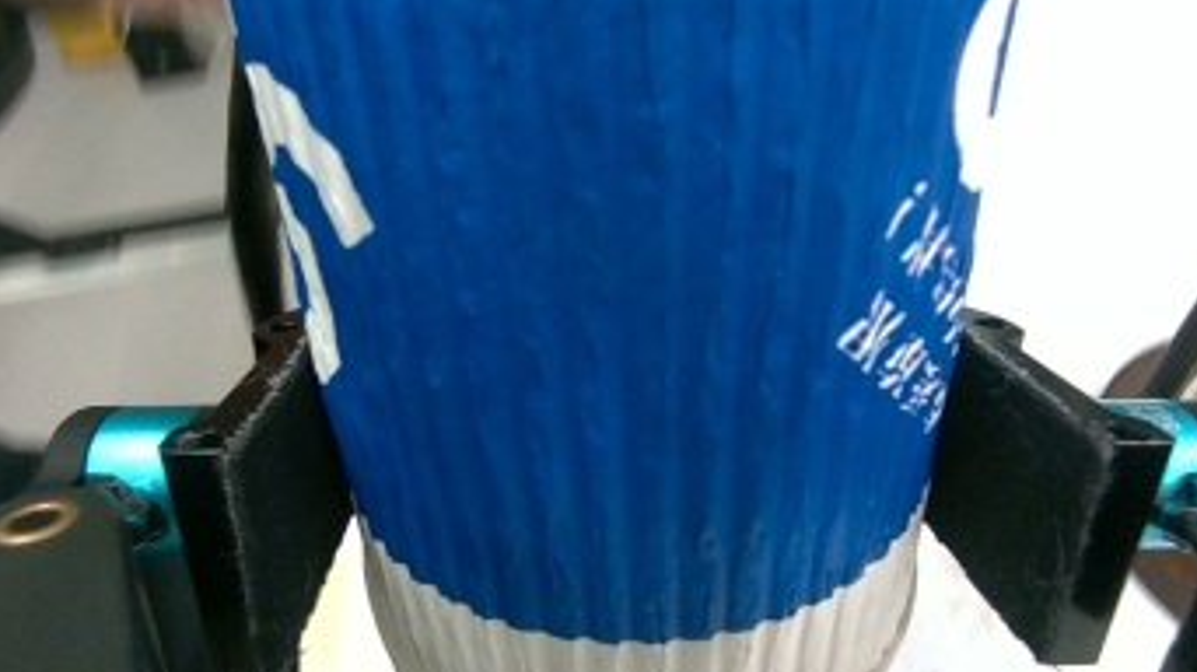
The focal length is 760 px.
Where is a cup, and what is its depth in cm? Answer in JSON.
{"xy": [614, 320], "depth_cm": 5.7}
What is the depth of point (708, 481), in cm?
6.5
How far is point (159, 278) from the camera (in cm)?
135.4
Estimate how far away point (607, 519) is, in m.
0.067
